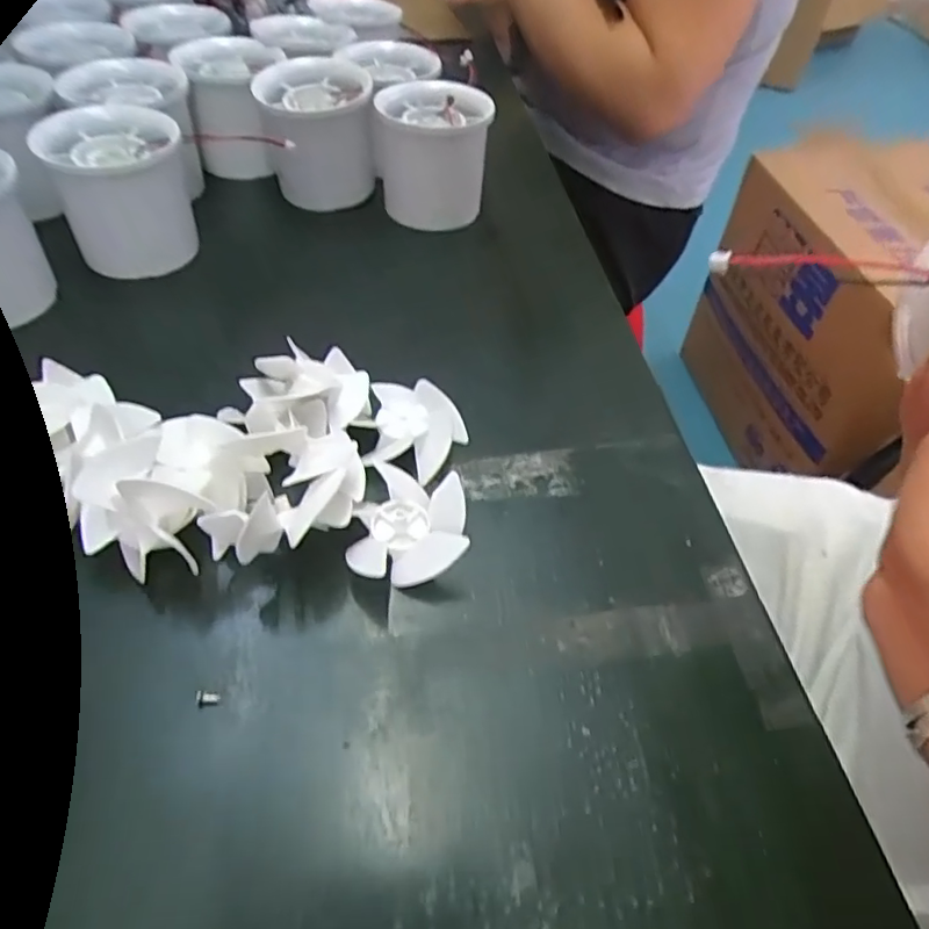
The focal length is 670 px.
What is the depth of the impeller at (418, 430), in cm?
23.4
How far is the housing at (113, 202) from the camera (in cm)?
29.1
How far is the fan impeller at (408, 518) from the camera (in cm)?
20.7
